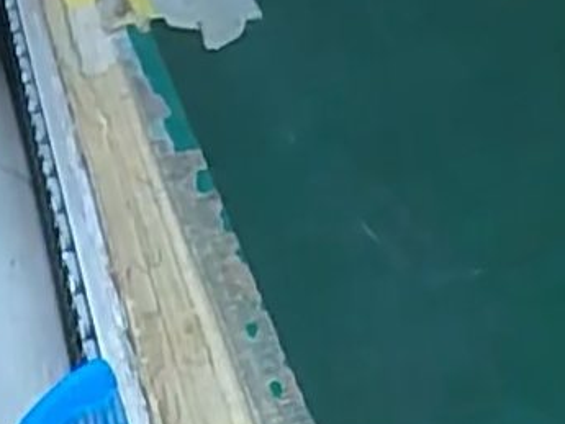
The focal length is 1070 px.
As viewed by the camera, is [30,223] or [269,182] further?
[30,223]

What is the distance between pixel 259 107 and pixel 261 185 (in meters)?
0.044

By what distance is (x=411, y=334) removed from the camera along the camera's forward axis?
12.04 inches

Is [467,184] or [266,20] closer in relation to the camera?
[467,184]

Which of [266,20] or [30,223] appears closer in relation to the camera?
[266,20]

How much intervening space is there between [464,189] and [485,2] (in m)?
0.118

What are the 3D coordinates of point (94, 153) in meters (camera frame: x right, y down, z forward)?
(-0.064, -0.020, 0.360)

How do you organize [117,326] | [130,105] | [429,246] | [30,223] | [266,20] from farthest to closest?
[30,223] > [266,20] > [130,105] > [429,246] > [117,326]

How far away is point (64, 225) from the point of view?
0.345 m

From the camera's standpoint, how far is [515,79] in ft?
1.321

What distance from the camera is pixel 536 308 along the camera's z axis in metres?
0.315

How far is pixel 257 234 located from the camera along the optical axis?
324mm

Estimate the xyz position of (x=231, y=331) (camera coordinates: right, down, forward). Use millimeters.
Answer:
(-14, 33, 294)

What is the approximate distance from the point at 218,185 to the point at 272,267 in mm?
41

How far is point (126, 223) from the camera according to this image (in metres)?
0.331

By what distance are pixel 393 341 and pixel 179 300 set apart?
0.200ft

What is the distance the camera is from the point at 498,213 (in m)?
0.343

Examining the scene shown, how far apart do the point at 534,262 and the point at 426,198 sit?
41 mm

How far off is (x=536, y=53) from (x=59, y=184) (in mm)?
186

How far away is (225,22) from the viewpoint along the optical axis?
1.374 ft

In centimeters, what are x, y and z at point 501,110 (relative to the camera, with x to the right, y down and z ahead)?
(7.7, -3.6, 39.0)

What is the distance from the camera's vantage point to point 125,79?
38.5cm

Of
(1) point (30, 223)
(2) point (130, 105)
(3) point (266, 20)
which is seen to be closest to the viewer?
(2) point (130, 105)
